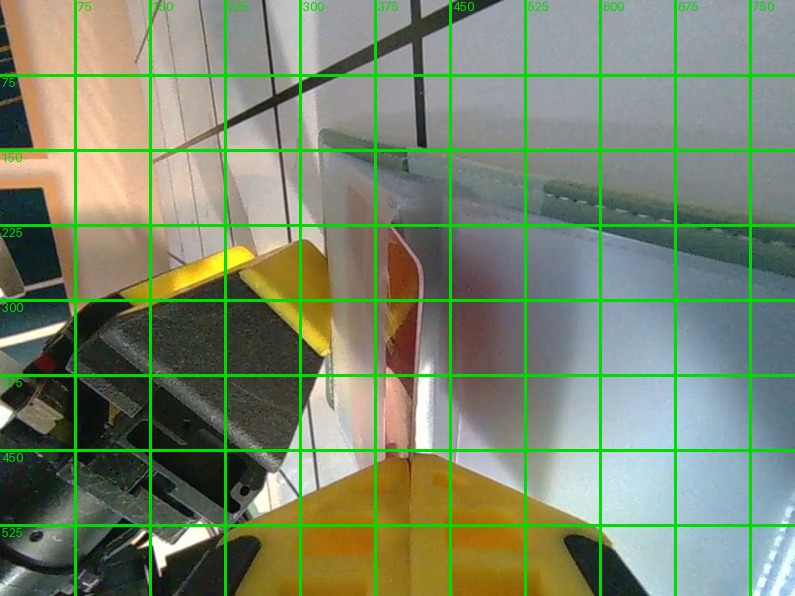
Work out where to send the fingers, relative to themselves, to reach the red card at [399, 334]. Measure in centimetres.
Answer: 0.2 cm left, then 1.6 cm up, then 2.9 cm forward
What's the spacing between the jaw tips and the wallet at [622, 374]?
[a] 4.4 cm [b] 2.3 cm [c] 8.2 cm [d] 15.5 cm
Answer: [a] 4.4 cm
